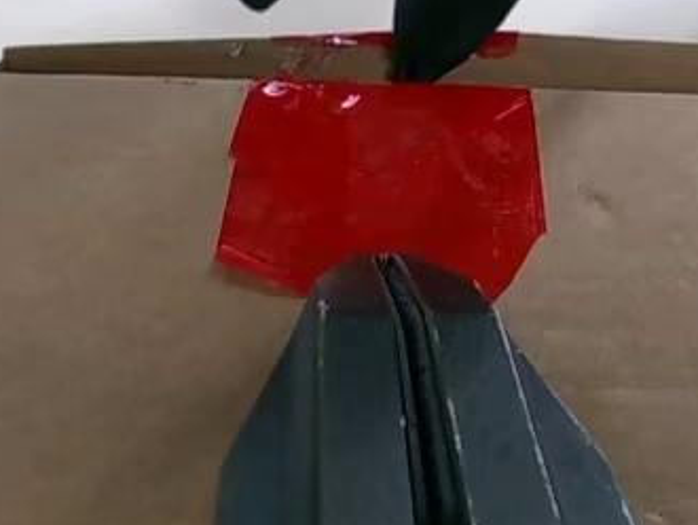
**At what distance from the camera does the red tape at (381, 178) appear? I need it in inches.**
About 5 inches.

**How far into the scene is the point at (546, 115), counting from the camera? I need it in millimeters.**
About 125 millimeters.

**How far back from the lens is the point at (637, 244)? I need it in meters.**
About 0.11 meters.

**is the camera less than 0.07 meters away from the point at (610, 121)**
No.

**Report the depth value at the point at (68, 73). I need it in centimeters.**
About 14 centimeters.

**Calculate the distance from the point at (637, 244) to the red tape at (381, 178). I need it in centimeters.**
About 4 centimeters.

